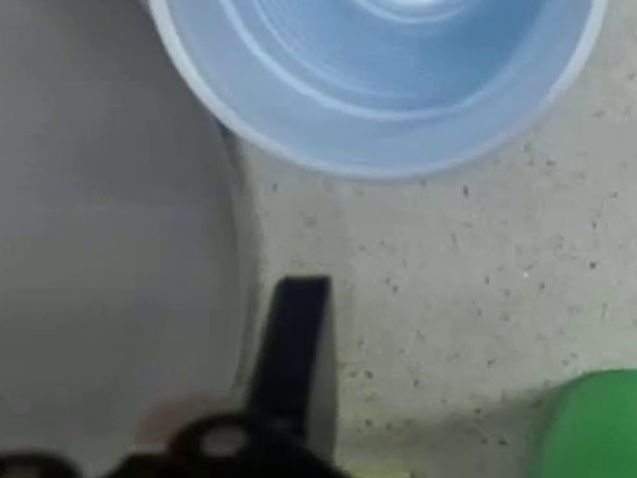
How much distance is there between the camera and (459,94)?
0.278 m

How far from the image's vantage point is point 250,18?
10.66 inches

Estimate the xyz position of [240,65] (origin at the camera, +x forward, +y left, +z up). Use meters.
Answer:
(0.254, 0.016, 0.037)

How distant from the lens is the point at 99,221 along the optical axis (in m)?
0.386

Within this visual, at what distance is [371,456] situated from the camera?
39.9 centimetres

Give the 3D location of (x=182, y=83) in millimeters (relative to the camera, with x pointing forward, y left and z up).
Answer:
(365, 41, 48)

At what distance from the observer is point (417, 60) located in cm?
32.3

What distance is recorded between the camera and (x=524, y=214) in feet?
1.203

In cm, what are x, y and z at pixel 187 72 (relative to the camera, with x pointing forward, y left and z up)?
(23.6, 2.5, 3.3)

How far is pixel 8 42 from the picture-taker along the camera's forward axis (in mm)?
372

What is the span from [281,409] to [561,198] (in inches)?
9.86

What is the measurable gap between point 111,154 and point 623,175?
0.522 feet

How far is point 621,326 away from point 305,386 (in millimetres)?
261

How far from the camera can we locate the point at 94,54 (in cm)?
36.7

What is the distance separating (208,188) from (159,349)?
2.25 inches

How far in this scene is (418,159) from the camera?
25.0 cm

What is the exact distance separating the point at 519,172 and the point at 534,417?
0.271 ft

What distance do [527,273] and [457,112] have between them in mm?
117
